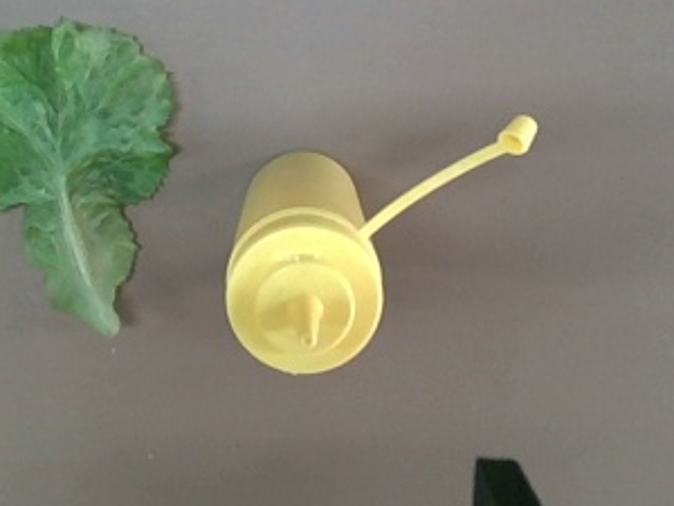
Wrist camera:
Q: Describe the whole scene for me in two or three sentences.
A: A yellow plastic squeeze bottle and a green, frilly-edged leaf are on a plain grey-brown surface. The bottle's nozzle is uncovered, with its small cap hanging off to the side on a strap. A dark piece, likely part of the gripper, shows at the bottom edge.
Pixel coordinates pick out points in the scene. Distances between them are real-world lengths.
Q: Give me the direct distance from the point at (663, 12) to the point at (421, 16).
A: 13.3 centimeters
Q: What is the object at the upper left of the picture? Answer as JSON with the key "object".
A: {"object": "green leaf"}
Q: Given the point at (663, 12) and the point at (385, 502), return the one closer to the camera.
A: the point at (663, 12)
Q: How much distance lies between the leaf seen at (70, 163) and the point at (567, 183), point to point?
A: 27.9 centimeters
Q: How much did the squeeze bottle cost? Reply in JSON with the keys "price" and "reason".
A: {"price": null, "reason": "The photo doesn't show a price, so I can't tell."}
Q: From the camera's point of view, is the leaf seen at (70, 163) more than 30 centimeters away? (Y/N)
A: Y
